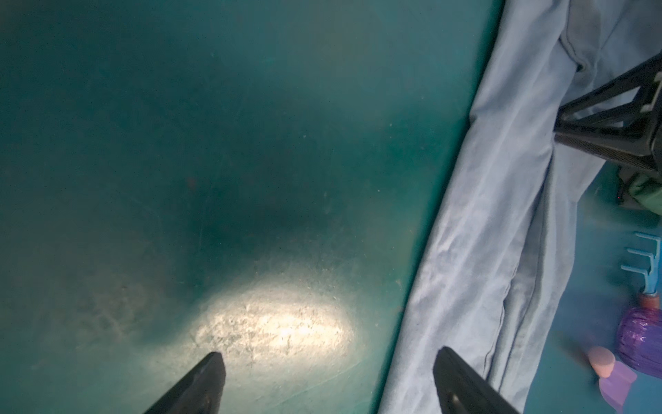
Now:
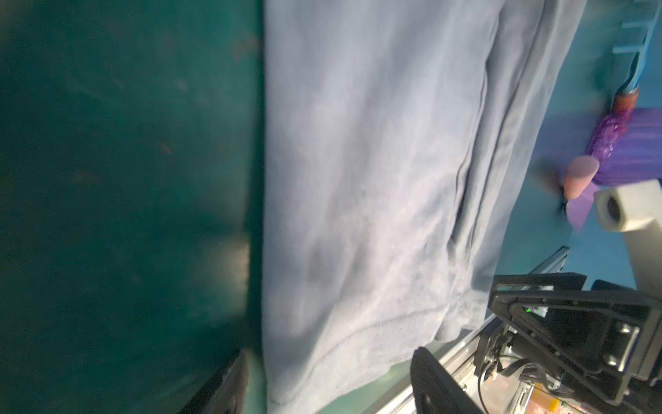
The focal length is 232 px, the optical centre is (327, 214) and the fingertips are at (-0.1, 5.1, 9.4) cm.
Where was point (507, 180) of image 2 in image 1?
[524, 363]
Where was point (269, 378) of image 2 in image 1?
out of view
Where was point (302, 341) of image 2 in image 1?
out of view
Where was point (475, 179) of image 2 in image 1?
[497, 363]
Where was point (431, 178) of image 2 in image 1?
[469, 358]
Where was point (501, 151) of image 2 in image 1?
[516, 349]
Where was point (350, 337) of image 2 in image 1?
out of view
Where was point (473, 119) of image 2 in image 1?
[493, 330]
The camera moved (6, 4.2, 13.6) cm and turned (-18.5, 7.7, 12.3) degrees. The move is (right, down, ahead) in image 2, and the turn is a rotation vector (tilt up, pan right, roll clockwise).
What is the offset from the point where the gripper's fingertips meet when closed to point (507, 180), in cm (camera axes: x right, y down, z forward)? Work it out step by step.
In image 1: (524, 363)
Lens distortion: small, but non-square pixels can throw off triangulation
Depth by eye: about 17.3 cm
Right of the camera = (x - centre x) * depth / focal length = (507 - 327) * 17.3 / 232 = 13.4 cm
Down from the camera = (y - centre y) * depth / focal length = (180 - 214) * 17.3 / 232 = -2.5 cm
Offset = (right, down, depth) - fingertips = (13.4, -2.5, 17.3) - (-0.1, 5.1, 9.4) = (13.5, -7.6, 7.9) cm
Between the fingers? no
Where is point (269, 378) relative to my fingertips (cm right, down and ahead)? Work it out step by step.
In image 1: out of view, so can't triangulate
Depth by eye: about 10.0 cm
Right of the camera: about -2.5 cm
Down from the camera: about 6.6 cm
Offset = (right, down, depth) - fingertips = (-2.5, 6.6, 10.0) - (-0.1, 5.1, 9.4) = (-2.4, 1.5, 0.6) cm
Between the fingers? maybe
